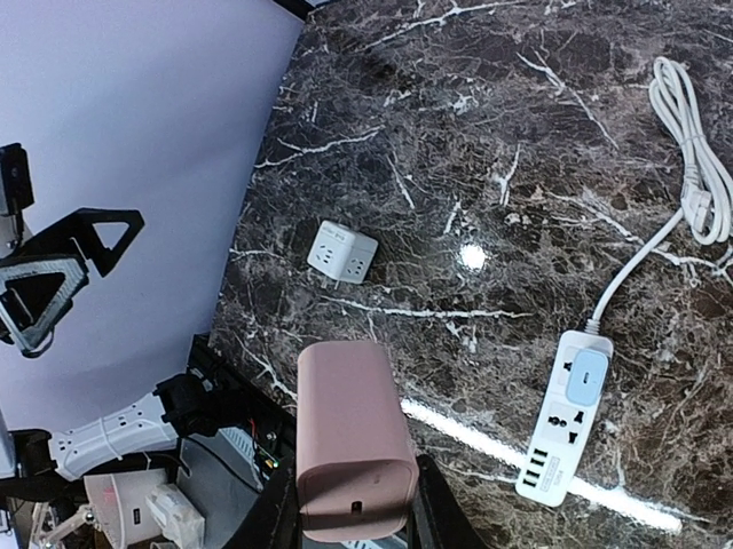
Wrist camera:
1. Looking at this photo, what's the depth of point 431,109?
17.9 inches
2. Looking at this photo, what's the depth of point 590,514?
10.9 inches
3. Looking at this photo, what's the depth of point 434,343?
16.3 inches
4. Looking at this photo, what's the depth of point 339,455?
3.0 inches
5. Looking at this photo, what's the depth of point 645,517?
9.5 inches
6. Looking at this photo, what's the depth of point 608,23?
12.3 inches
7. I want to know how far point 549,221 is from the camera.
13.8 inches
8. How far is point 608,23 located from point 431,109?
9.8 inches
